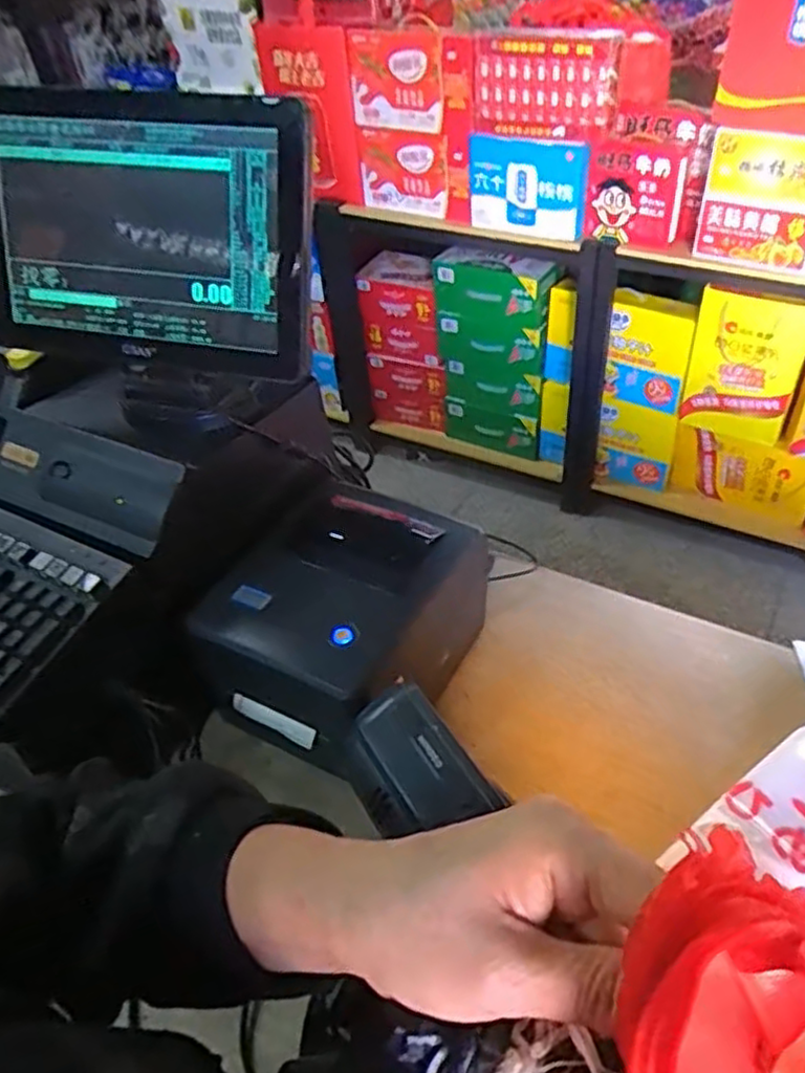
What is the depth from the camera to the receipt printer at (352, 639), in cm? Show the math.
Opposite edges: (240, 727), (452, 518)
Actual span parallel to the image plane ≈ 28.2 cm
Apparent span = √((452 − 240)² + (727 − 518)²) = 298 px
Focal length ≈ 730 px
Distance from the camera = focal length × actual span / apparent span = 730 × 28.2 / 298 = 69.1 cm
